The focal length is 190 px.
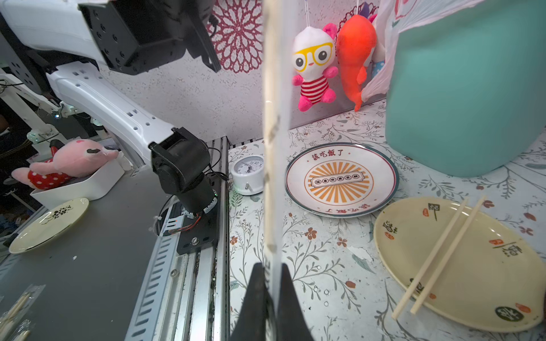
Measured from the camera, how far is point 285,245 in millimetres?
296

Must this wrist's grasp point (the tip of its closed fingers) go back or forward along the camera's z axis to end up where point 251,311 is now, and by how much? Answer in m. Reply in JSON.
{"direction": "back", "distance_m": 0.029}

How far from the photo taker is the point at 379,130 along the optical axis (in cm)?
47.9

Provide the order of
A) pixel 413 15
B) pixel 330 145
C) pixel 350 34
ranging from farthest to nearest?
pixel 350 34 > pixel 330 145 > pixel 413 15

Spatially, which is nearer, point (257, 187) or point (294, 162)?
point (257, 187)

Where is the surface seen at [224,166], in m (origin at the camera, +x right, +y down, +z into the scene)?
(-0.127, -0.003, 0.519)

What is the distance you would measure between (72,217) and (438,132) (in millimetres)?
806

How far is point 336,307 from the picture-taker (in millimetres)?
220

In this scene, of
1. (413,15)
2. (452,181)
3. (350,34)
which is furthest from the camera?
(350,34)

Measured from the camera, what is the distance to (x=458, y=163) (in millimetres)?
305

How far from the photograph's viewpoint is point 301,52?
1.607 ft

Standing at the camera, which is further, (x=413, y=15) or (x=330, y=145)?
(x=330, y=145)

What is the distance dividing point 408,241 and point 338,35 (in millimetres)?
513

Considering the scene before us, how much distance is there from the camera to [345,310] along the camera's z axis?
216mm

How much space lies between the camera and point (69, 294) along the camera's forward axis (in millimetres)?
316

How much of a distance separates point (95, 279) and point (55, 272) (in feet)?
0.362

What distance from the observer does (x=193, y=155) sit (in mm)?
326

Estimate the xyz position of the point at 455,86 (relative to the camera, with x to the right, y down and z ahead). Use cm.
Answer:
(25.1, -10.1, 25.7)

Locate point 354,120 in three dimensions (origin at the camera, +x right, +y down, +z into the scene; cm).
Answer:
(24.1, -12.5, 54.9)

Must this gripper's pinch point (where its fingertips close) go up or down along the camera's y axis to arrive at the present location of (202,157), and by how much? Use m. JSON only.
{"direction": "up", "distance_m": 0.068}

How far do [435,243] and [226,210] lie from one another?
337mm

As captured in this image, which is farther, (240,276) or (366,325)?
(240,276)

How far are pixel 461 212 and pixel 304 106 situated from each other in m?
0.420

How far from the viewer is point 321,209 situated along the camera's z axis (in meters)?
0.316

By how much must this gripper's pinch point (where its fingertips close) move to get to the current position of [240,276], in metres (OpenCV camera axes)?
(-0.045, 0.096, 0.179)

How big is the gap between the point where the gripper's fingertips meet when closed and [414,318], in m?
0.205

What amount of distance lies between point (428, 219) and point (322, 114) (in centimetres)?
42.8
